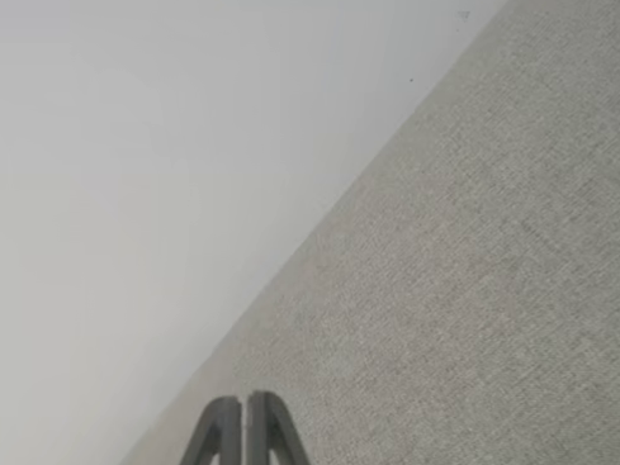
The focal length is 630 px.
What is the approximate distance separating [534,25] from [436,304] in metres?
0.16

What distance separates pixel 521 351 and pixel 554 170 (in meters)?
0.08

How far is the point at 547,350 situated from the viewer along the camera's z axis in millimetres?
214

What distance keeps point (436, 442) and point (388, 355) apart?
54 mm

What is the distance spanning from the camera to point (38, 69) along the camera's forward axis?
43.2 centimetres

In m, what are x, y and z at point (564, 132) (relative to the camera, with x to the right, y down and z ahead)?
(0.102, -0.039, 0.272)

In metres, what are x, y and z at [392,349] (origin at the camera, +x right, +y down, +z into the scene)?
(0.036, 0.051, 0.276)

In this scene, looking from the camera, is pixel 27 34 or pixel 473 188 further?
pixel 27 34

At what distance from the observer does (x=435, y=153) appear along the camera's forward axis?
34.5 cm

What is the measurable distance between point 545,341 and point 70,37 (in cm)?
36.9

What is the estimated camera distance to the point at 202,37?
1.513ft

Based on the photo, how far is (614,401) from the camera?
0.19 m

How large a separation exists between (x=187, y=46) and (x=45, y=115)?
0.11 m

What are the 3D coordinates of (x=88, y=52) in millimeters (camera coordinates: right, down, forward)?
(-156, -127, 439)

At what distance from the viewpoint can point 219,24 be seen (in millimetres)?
462

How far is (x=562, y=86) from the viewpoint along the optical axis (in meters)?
0.29

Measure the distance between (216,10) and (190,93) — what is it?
59mm

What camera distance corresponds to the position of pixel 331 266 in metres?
0.37

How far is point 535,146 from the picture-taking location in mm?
280
